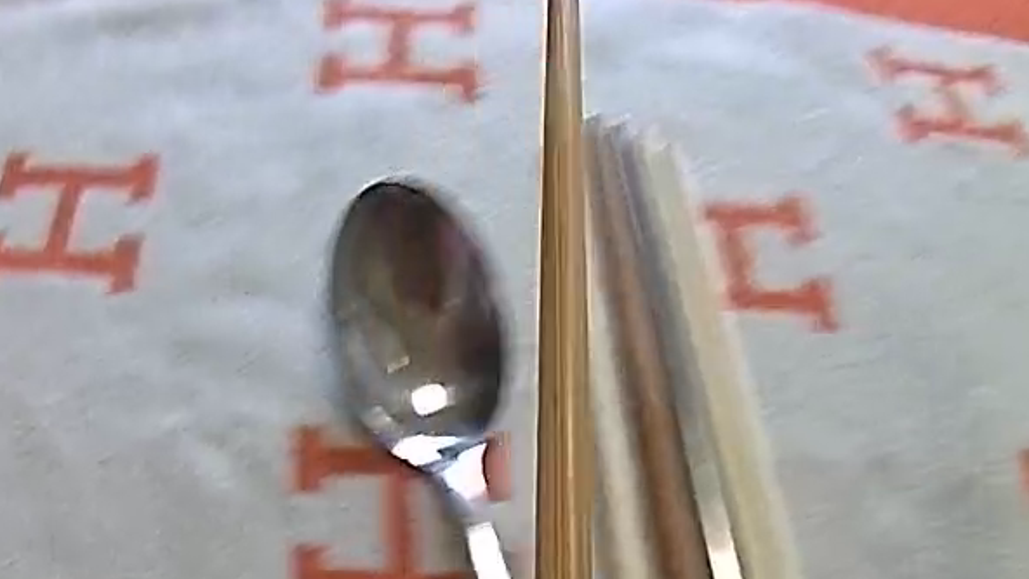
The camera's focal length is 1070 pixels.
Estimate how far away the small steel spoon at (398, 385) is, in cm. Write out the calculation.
Physical size ≈ 3.5 cm
Opposite edges: (341, 387), (505, 382)
Size in pixels = √((505 - 341)² + (387 - 382)²) = 164 px
Distance from the camera = focal length × physical size / size in pixels = 1070 × 3.5 / 164 = 22.8 cm
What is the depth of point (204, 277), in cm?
24.9
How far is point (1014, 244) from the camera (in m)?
0.292
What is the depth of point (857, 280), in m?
0.275
